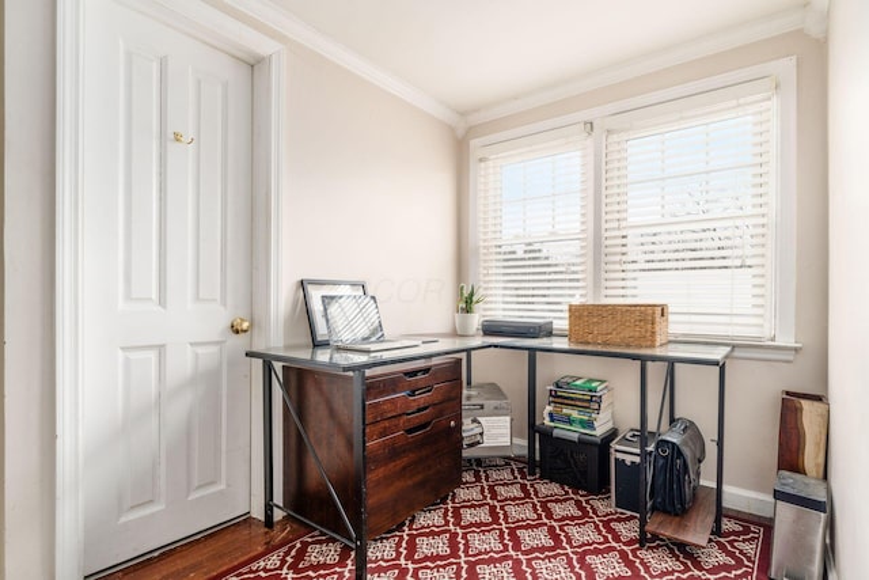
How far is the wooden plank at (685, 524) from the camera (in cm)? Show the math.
Edge pixels: (647, 519), (715, 519)
True size ≈ 29.2 cm
Apparent size = 715 - 647 = 68 px
Focal length ≈ 450 px
Distance = focal length · true size / apparent size = 450 · 29.2 / 68 = 193.2 cm
